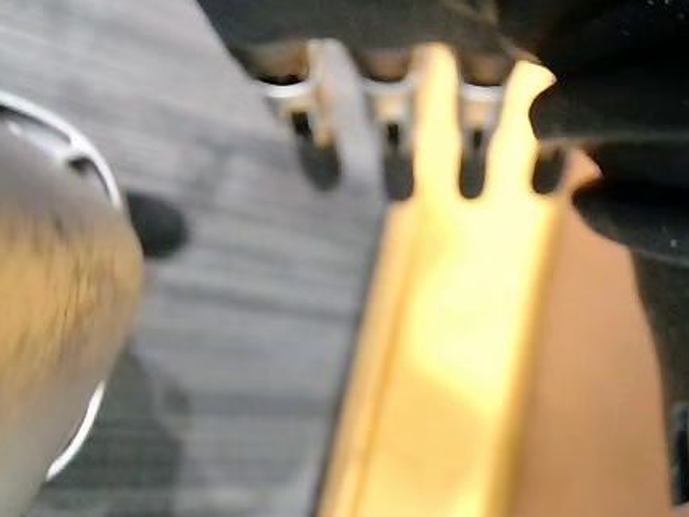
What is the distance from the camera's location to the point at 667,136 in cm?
4.9

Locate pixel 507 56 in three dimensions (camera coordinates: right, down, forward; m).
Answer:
(0.036, -0.044, 0.103)

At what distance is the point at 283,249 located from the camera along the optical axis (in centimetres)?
58.0

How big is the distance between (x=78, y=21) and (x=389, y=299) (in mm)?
402

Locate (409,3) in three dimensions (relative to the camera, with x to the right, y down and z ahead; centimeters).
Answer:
(1.1, -4.3, 8.3)

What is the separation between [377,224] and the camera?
0.61m

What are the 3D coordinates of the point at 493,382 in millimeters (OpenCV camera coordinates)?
(144, 119, 442)

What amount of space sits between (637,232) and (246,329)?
1.782 feet

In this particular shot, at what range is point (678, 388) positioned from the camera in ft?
0.20

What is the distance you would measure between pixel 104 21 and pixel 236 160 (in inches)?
6.73

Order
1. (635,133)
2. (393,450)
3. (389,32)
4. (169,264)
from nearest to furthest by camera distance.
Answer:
(635,133), (389,32), (393,450), (169,264)

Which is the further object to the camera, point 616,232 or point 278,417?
point 278,417

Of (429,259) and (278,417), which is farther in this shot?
(278,417)

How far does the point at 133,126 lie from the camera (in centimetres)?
53.4

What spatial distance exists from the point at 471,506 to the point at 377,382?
6.31 inches

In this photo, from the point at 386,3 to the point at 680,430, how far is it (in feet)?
0.27

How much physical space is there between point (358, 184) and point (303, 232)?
0.09m

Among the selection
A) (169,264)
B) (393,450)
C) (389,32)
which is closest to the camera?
(389,32)

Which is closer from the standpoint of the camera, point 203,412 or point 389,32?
point 389,32

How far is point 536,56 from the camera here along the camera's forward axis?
67mm

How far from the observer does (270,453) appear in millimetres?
586

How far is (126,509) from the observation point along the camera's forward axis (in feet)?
1.78

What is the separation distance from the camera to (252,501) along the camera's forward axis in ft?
1.91
